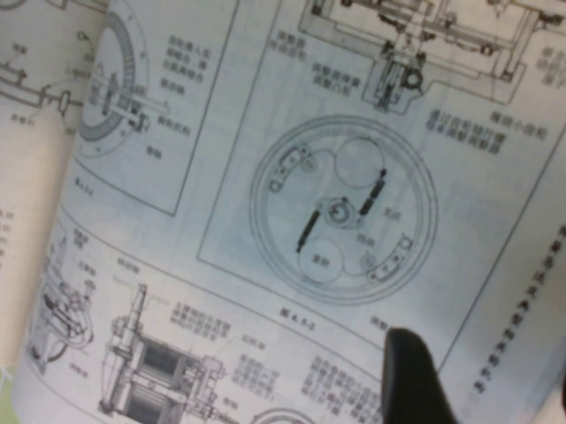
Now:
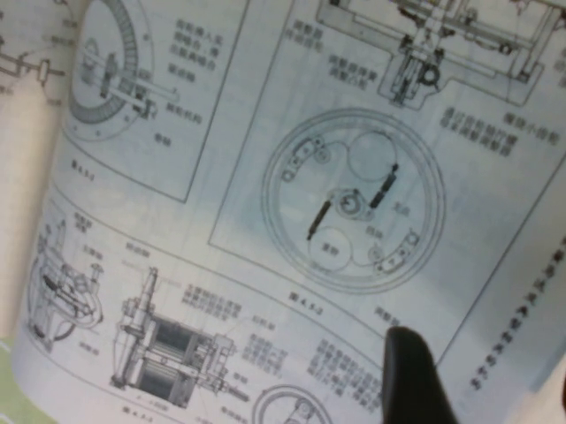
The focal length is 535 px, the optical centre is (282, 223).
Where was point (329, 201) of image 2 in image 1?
[318, 211]
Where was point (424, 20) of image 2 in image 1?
[404, 26]
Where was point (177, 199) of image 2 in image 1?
[166, 212]
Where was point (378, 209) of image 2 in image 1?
[368, 216]
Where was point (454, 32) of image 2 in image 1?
[434, 35]
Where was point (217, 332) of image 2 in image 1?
[206, 354]
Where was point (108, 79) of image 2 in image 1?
[109, 98]
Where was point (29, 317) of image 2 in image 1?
[29, 339]
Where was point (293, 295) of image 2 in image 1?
[283, 311]
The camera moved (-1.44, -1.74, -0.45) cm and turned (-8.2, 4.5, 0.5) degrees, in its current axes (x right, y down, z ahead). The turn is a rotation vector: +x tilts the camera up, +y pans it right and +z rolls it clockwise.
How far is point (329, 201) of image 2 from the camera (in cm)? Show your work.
Same point in image 1: (318, 211)
Lens distortion: small
Corrected for the turn = (318, 211) rotated by (8.2, -4.5, -0.5) degrees = (276, 134)
Disparity in y = 134 - 201 = -67 px
Pixels from centre = 134 - 223 = -89 px
Depth = (focal length * move down - pixels from centre * move ahead) / disparity = (535 * (-1.74) - (-89) * (-0.45)) / (-67) = (-930.9 - 40.05) / (-67) = -970.95 / (-67) = 14.5 cm
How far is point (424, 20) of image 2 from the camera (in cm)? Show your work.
Same point in image 1: (404, 26)
Lens distortion: small
Corrected for the turn = (404, 26) rotated by (8.2, -4.5, -0.5) degrees = (365, -64)
Disparity in y = -64 - 20 = -84 px
Pixels from centre = -64 - 223 = -287 px
Depth = (focal length * move down - pixels from centre * move ahead) / disparity = (535 * (-1.74) - (-287) * (-0.45)) / (-84) = (-930.9 - 129.15) / (-84) = -1060.05 / (-84) = 12.6 cm
